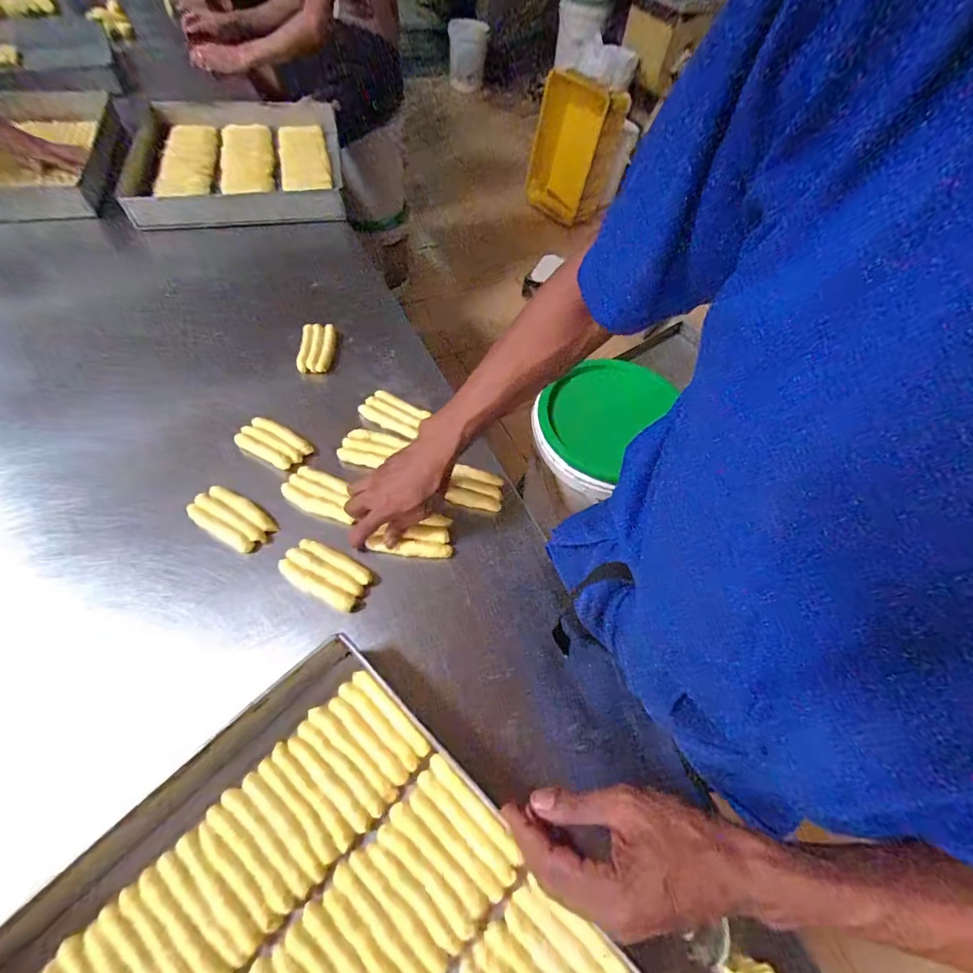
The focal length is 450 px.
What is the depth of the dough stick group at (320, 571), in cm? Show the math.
Endpoints: (285, 552), (365, 595)
Actual span ~ 10.8 cm
Span in pixels = sqrt((365 - 285)**2 + (595 - 552)**2) = 91 px
Depth = focal length * actual span / span in pixels = 450 * 10.8 / 91 = 53.4 cm
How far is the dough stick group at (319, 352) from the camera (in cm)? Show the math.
Endpoints: (317, 323), (317, 374)
Actual span ~ 8.2 cm
Span in pixels = 374 - 323 = 51 px
Depth = focal length * actual span / span in pixels = 450 * 8.2 / 51 = 72.4 cm
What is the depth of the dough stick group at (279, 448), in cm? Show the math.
Endpoints: (240, 427), (306, 460)
Actual span ~ 10.2 cm
Span in pixels = sqrt((306 - 240)**2 + (460 - 427)**2) = 74 px
Depth = focal length * actual span / span in pixels = 450 * 10.2 / 74 = 62.0 cm
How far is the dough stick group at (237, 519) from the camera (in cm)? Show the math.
Endpoints: (196, 495), (267, 543)
Actual span ~ 10.6 cm
Span in pixels = sqrt((267 - 196)**2 + (543 - 495)**2) = 86 px
Depth = focal length * actual span / span in pixels = 450 * 10.6 / 86 = 55.5 cm
